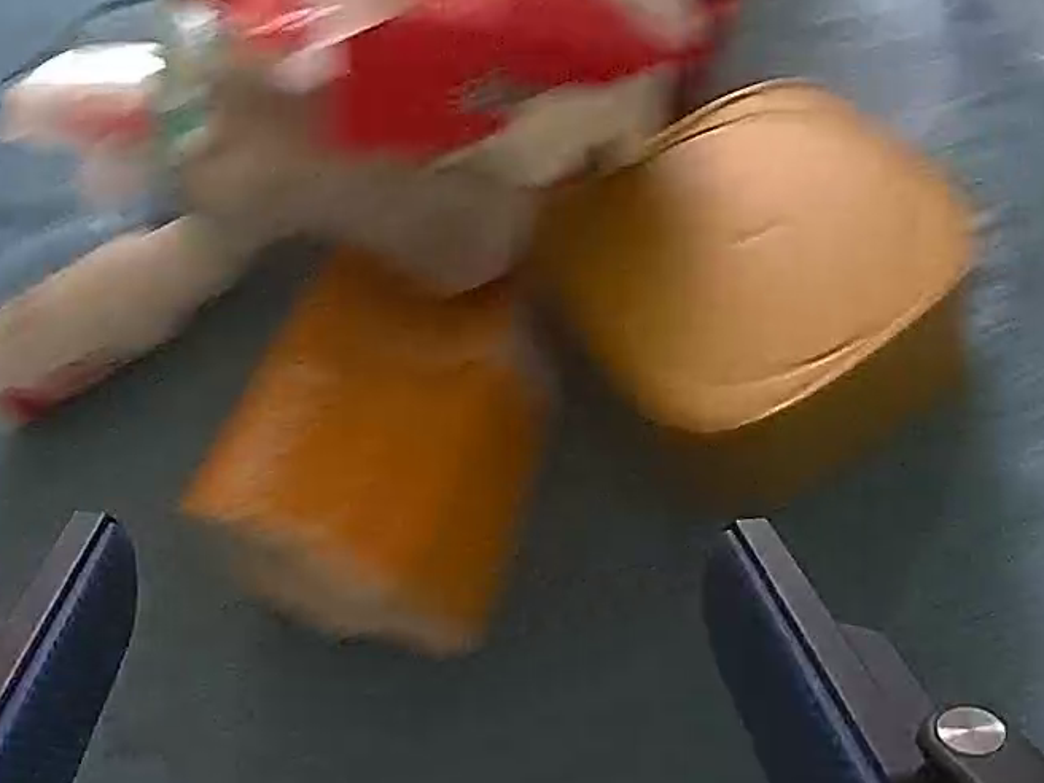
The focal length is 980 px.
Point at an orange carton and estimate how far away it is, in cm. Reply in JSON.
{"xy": [381, 479], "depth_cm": 16.2}
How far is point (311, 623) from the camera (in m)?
0.175
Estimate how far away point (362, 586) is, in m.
0.154
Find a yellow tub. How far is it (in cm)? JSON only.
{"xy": [771, 272], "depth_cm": 15.0}
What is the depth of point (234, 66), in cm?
15.9
